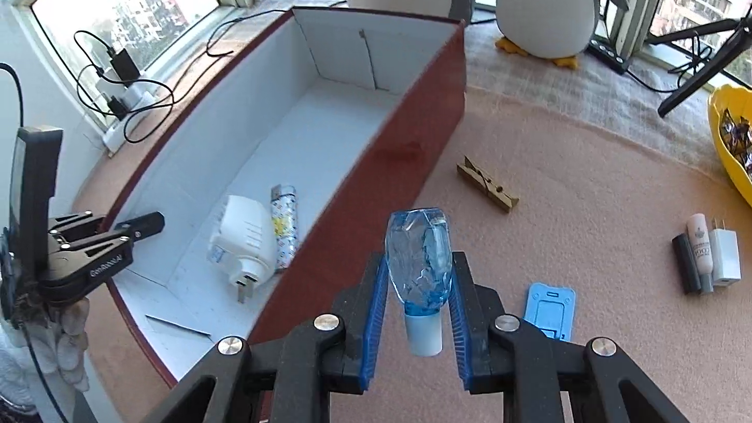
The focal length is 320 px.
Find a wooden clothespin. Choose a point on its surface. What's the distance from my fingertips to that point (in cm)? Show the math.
Where the fingertips would meet: pixel (418, 267), depth ≈ 12.9 cm
Wooden clothespin: pixel (470, 171), depth ≈ 26.0 cm
Forward = object depth − fingertip depth = 26.0 − 12.9 = 13.1 cm
Right of the fingertips ≈ 4.4 cm
Down from the fingertips ≈ -4.3 cm
Total distance = √(forward² + right² + down²) = √(13.1² + 4.4² + (-4.3)²) = 14.5 cm
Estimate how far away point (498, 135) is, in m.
0.290
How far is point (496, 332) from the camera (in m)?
0.072
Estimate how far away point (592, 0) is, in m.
0.265
